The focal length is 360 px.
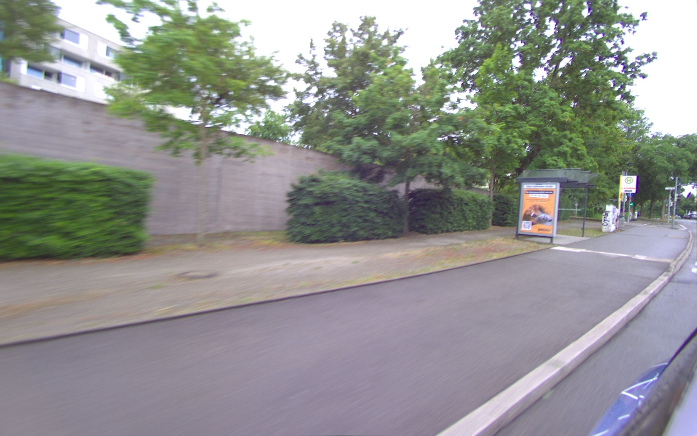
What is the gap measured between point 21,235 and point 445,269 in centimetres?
813

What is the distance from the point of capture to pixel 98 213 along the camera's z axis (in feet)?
23.2

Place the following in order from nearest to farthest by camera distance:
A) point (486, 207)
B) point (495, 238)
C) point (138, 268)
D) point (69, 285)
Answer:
point (69, 285) → point (138, 268) → point (495, 238) → point (486, 207)

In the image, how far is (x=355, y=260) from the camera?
8.26m

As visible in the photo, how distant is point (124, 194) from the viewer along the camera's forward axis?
7229 mm

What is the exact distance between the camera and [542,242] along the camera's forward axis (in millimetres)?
13468

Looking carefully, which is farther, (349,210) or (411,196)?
(411,196)

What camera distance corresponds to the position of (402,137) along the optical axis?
11256 mm

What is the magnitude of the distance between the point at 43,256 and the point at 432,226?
12.1m

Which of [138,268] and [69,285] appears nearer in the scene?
[69,285]

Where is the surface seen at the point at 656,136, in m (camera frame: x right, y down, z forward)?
(50.81, -12.13, 58.52)

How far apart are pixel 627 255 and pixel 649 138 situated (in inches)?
2592

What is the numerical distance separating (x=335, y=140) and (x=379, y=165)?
77.8 inches

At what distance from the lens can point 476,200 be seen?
54.9 ft

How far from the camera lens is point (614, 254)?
1073 cm

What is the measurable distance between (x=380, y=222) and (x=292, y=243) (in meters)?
3.25

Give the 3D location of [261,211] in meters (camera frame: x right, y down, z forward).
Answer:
(-3.08, -0.08, 13.46)

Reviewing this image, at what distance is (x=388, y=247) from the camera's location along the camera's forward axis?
34.2ft

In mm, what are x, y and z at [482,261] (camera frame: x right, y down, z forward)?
(3492, 1134, 9040)

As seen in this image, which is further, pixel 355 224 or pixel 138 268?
pixel 355 224

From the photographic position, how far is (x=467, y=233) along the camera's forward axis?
1550cm

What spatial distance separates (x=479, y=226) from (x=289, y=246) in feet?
36.4

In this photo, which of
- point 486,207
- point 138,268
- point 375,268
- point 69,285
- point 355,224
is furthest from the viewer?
point 486,207
